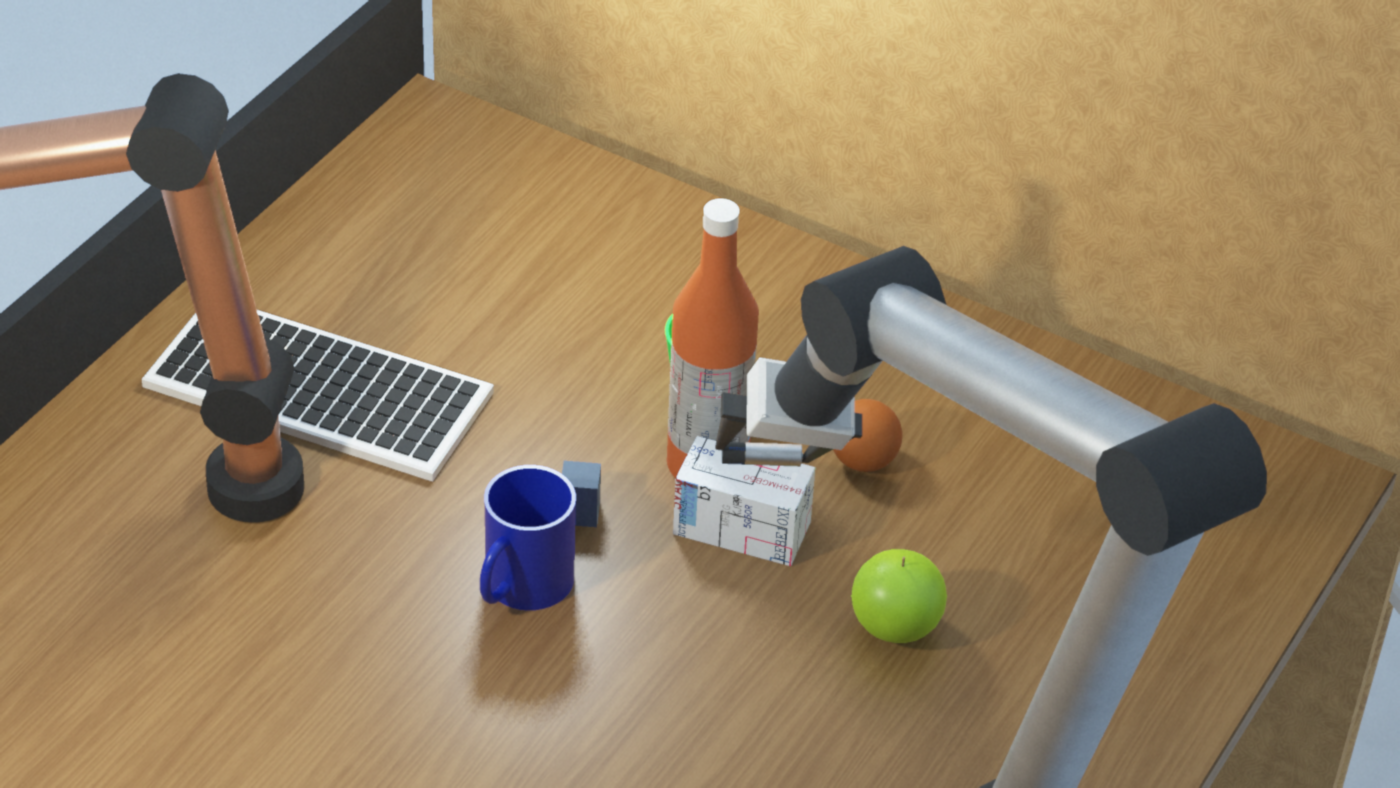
measured distance the keyboard at <346, 395> to the box at <743, 504>	0.4 metres.
the block at <585, 490> to the ball at <875, 438> straight line	0.3 metres.
distance from camera to the keyboard at <346, 395>	2.9 metres.
sensor-to-block at <585, 490> distance	2.8 metres.
distance from the spot at pixel <279, 503> to the spot at pixel <995, 780>	0.7 metres.
distance camera to the ball at <875, 438>	2.8 metres.
